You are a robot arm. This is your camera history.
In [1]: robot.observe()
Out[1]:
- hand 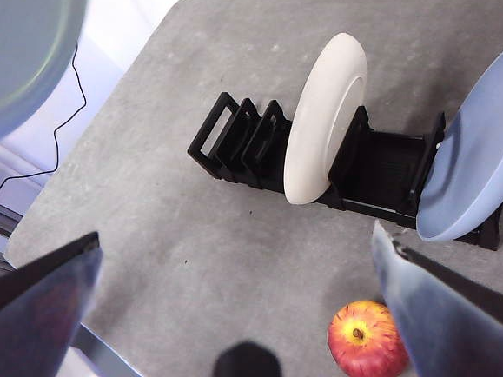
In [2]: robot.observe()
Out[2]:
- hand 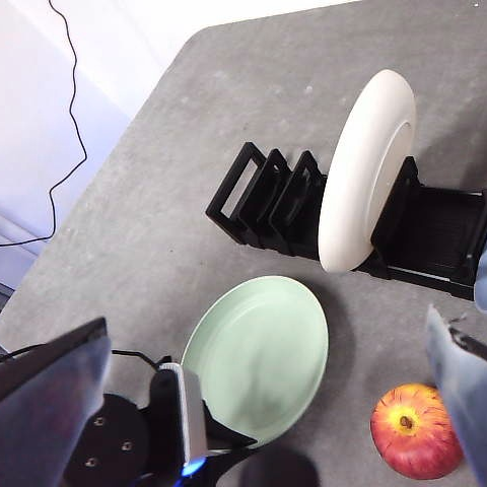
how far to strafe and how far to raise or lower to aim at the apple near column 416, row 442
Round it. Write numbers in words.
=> eleven centimetres to the right, then nineteen centimetres down
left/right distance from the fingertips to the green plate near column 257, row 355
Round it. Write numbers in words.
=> two centimetres to the left
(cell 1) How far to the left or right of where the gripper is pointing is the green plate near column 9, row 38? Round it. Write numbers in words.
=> twelve centimetres to the left
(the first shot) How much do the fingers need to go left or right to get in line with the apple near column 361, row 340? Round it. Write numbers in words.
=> eleven centimetres to the right
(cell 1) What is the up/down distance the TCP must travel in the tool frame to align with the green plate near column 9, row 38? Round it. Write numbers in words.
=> six centimetres up
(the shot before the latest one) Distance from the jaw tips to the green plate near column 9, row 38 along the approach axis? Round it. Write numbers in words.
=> ten centimetres
